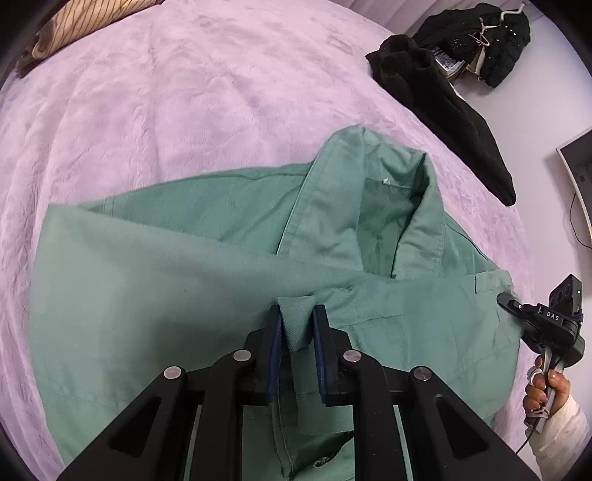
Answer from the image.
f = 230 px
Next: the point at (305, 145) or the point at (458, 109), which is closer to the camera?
point at (305, 145)
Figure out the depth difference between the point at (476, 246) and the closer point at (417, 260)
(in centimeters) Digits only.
5.3
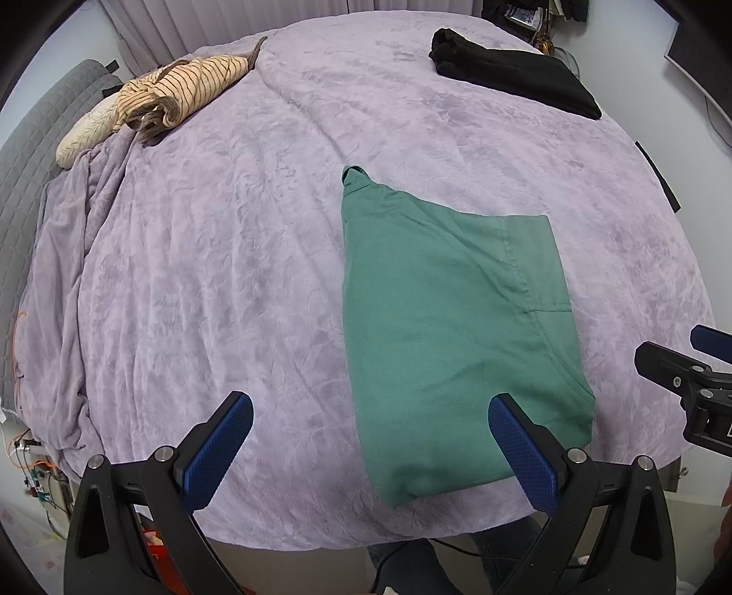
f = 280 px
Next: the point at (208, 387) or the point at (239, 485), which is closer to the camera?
point at (239, 485)
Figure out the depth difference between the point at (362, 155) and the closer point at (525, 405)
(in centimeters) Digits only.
16.3
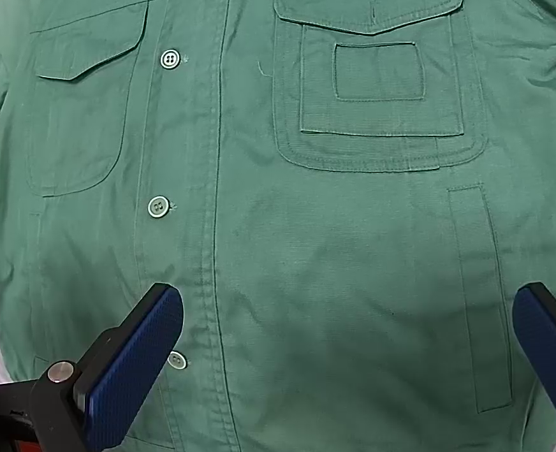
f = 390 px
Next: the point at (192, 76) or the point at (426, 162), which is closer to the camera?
point at (426, 162)
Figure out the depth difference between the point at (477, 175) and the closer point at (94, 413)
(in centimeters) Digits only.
11.4
